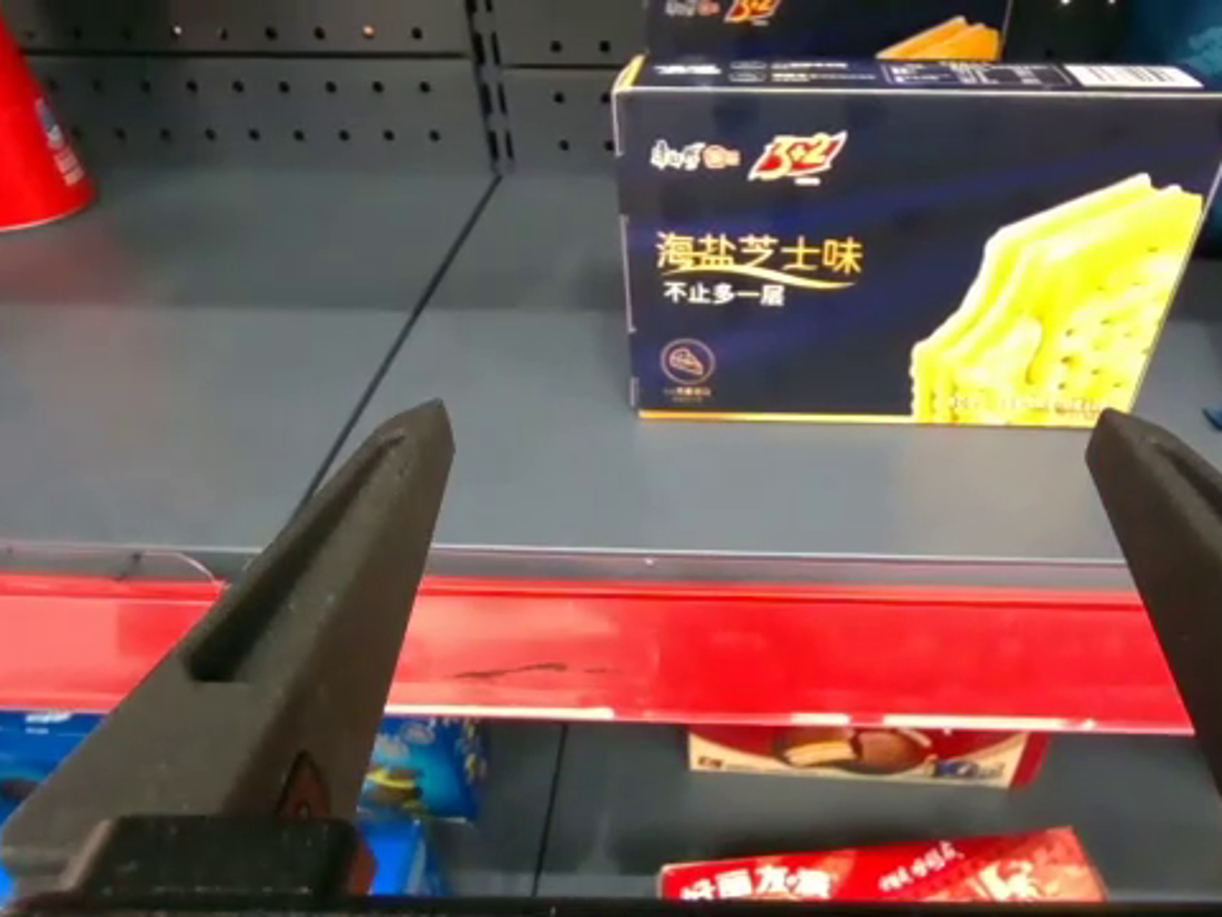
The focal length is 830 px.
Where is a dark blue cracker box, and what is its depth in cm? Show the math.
Pixel: (915, 225)
Edges: (624, 237), (1189, 248)
Size in pixels = √((1189 - 624)² + (248 - 237)²) = 565 px
Real size ≈ 16.2 cm
Distance = focal length · real size / size in pixels = 830 · 16.2 / 565 = 23.8 cm
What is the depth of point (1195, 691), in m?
0.10
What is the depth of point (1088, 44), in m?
0.40
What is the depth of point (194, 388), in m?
0.30
